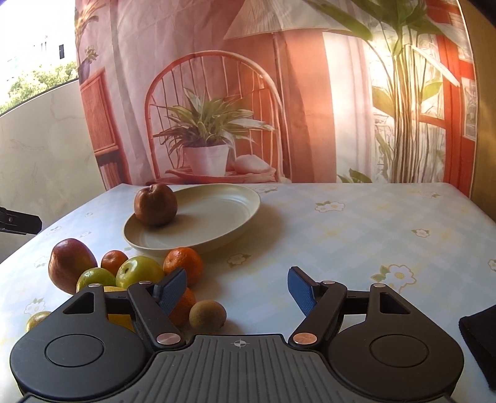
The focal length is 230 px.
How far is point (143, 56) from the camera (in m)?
0.501
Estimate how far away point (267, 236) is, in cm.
27.4
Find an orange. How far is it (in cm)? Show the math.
Location: (185, 258)
Endpoints: (166, 255), (202, 273)
Size in the image = sqrt((202 - 166)^2 + (273 - 255)^2) = 40 px
True size ≈ 3.7 cm
Depth = focal length * true size / size in the image = 230 * 3.7 / 40 = 21.3 cm
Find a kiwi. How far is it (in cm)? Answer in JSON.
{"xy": [207, 315], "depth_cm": 15.4}
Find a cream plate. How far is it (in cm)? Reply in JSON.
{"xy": [214, 213], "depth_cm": 34.2}
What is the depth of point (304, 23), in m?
0.347
